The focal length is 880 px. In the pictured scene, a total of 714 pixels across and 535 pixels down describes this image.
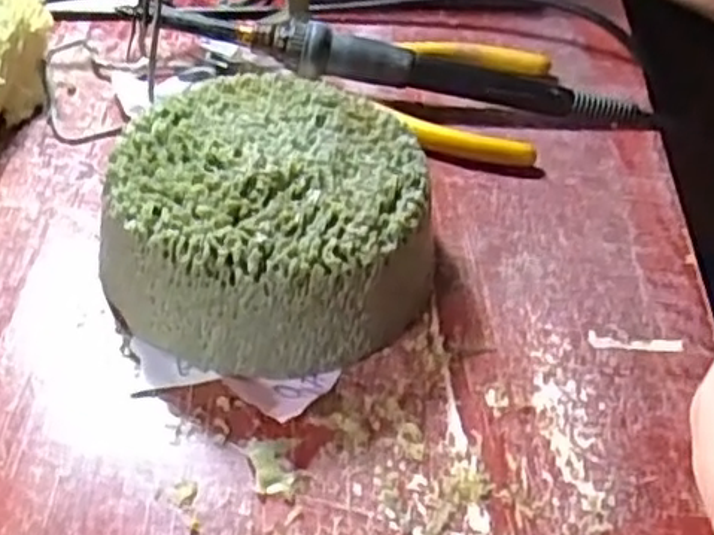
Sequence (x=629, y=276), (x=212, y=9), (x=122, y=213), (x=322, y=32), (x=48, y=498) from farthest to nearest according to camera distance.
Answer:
(x=212, y=9) > (x=322, y=32) > (x=629, y=276) > (x=122, y=213) > (x=48, y=498)

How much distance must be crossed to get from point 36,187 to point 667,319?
0.228 metres

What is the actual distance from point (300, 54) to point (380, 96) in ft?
0.128

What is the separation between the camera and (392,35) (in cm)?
42.0

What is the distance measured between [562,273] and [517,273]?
1.5 centimetres

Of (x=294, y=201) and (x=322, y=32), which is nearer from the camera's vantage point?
(x=294, y=201)

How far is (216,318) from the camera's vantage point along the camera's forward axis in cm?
25.3

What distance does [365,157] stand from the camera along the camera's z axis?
0.921 ft

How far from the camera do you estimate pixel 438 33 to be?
0.431 meters

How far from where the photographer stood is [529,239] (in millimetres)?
321

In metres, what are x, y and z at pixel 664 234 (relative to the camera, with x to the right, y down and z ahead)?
(0.110, -0.012, 0.329)

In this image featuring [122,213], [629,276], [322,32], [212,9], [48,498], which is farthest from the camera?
[212,9]

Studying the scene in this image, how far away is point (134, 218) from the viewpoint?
25.4cm

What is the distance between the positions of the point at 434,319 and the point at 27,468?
133 millimetres

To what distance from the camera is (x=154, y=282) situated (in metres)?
0.255

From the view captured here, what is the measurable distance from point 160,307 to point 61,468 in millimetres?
53

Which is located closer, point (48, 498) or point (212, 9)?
point (48, 498)

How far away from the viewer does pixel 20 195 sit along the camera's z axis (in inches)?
12.51

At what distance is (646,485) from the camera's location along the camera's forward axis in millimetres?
253

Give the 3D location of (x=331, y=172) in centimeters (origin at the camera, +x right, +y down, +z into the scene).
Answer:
(-0.8, -3.0, 27.2)

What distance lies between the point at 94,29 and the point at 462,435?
0.271 meters

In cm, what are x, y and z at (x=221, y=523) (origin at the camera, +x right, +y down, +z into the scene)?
(-3.6, 6.7, 23.1)

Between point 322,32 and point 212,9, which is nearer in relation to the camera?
point 322,32
